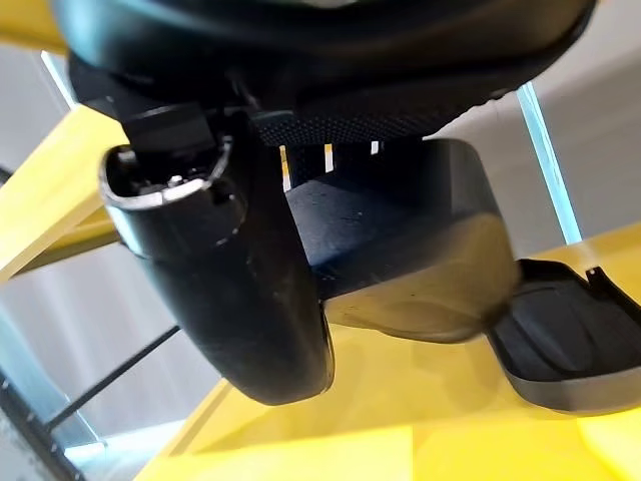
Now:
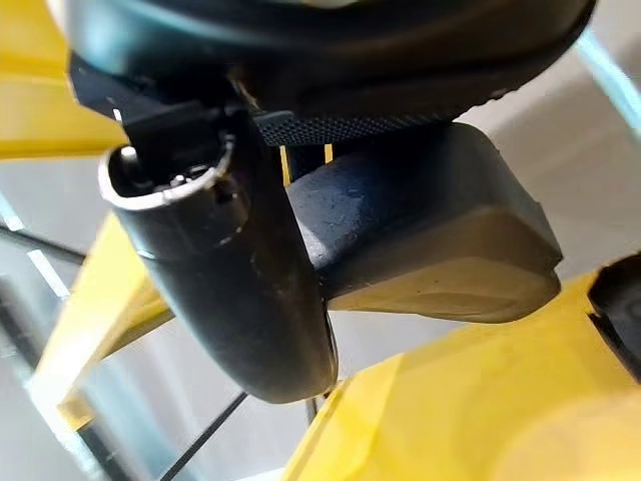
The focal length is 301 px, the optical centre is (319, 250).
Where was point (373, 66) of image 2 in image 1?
on the gripper
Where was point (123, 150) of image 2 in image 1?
on the gripper
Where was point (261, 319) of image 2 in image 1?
on the gripper
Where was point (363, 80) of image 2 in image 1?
on the gripper
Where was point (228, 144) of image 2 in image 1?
on the gripper
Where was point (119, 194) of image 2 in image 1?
on the gripper
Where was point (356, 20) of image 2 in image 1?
on the gripper
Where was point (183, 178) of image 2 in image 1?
on the gripper
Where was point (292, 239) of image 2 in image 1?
on the gripper
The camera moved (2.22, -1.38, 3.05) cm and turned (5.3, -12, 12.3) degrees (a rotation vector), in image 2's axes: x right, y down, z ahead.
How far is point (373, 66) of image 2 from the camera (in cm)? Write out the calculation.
In image 1: it moves with the camera, so can't triangulate
Depth by eye ≈ 4.6 cm
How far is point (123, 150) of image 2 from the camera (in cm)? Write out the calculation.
In image 1: it moves with the camera, so can't triangulate
Depth by eye ≈ 5.3 cm
